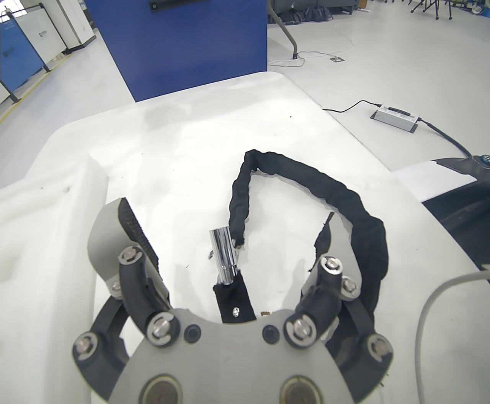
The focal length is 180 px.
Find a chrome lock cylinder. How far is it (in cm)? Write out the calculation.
Position in the image: (224, 256)
Edges: (217, 228), (231, 283)
Size in pixels = sqrt((231 - 217)^2 + (283 - 228)^2) = 57 px
True size: about 5.0 cm
Depth = focal length * true size / size in pixels = 180 * 5.0 / 57 = 15.8 cm
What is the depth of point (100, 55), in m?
3.294
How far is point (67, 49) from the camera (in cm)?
405.4
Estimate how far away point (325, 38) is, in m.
2.435
